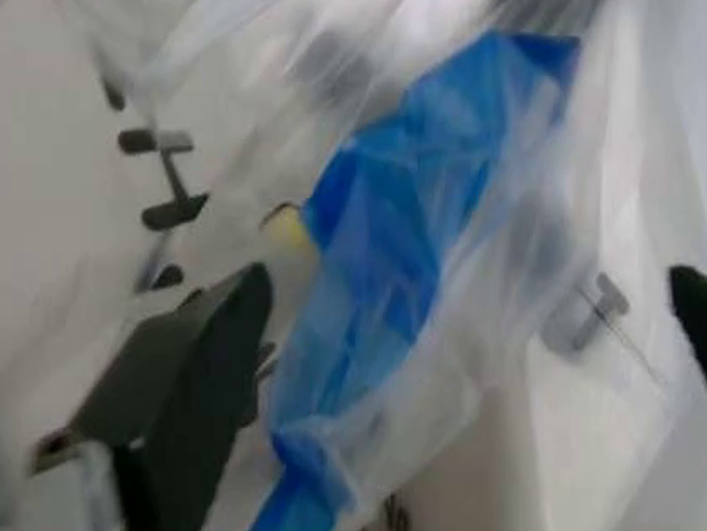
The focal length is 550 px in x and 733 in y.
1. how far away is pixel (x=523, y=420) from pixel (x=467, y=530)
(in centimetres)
Best guess: 4.9 cm.
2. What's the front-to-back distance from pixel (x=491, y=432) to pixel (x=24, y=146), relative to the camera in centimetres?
Pixel (x=24, y=146) sits 15.5 cm further back.
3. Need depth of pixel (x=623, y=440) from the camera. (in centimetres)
Depth: 23.8 cm.
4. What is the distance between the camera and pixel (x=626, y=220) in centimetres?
Looks like 25.3 cm.
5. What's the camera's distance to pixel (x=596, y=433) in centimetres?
Looks like 23.9 cm.
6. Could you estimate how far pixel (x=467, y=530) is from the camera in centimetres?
Somewhere near 25.7 cm.
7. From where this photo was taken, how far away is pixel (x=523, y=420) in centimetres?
About 24.8 cm from the camera.
